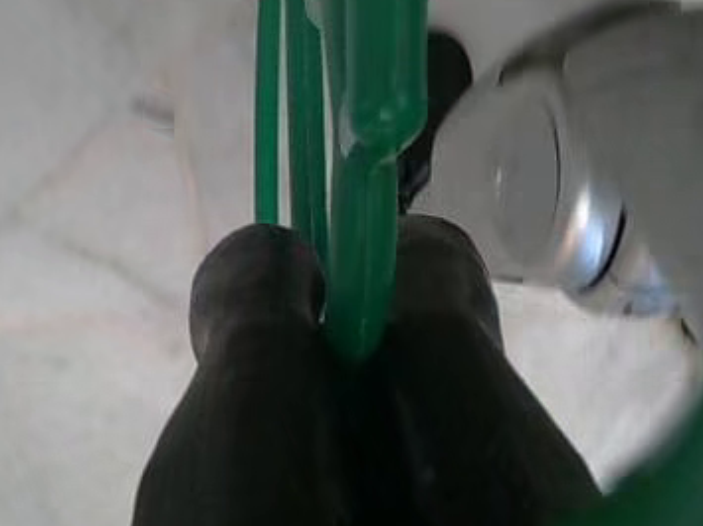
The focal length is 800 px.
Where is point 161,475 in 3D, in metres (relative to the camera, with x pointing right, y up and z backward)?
(-0.016, -0.018, -0.066)

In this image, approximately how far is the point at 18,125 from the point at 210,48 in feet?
0.508

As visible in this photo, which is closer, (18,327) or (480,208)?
(480,208)

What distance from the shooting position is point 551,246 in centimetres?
27.9

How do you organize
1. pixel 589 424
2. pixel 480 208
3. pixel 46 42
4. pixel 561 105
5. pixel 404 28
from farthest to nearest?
pixel 589 424 → pixel 46 42 → pixel 480 208 → pixel 561 105 → pixel 404 28

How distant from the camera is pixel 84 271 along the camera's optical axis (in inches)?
24.29

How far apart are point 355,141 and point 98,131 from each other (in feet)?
1.791

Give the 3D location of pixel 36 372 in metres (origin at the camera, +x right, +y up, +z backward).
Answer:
(-0.260, -0.091, -0.638)

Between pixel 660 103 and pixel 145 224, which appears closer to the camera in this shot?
pixel 660 103

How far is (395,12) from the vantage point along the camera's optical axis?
6.3 cm

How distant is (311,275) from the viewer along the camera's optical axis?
8.3cm

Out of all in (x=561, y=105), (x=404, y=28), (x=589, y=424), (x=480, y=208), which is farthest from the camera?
(x=589, y=424)

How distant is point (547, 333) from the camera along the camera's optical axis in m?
0.635

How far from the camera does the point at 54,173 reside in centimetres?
58.0

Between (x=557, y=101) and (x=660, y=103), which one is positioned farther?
(x=557, y=101)

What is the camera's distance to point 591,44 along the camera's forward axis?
25.4cm

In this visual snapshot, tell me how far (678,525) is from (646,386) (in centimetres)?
61.1

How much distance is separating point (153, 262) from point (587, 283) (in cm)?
39.9

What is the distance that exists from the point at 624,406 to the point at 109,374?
1.354ft

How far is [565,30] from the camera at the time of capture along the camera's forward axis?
0.290 metres

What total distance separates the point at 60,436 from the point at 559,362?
1.345ft

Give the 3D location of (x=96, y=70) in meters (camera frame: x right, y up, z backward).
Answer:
(-0.188, 0.141, -0.563)

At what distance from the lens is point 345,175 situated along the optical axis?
70mm
